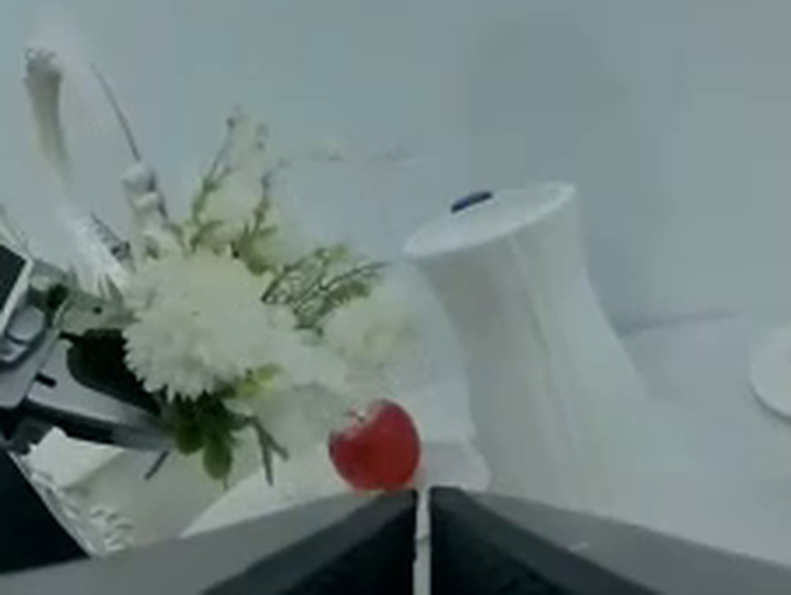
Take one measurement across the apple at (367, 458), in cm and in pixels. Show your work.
Real span ~ 8.0 cm
Edges: (337, 474), (419, 433)
Span in the image = sqrt((419 - 337)**2 + (474 - 433)**2) = 92 px
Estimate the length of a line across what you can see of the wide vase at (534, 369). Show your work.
Real span ~ 7.2 cm
Edges: (469, 395), (619, 336)
Span in the image = sqrt((619 - 469)**2 + (395 - 336)**2) = 161 px
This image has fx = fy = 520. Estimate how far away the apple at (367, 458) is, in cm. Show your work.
Distance = focal length * real span / span in the image = 520 * 8.0 / 92 = 45.2 cm
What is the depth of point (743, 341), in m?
0.452
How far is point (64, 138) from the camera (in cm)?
132.5
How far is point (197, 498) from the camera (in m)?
0.836
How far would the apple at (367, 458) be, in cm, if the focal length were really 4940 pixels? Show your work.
Distance = focal length * real span / span in the image = 4940 * 8.0 / 92 = 429.6 cm
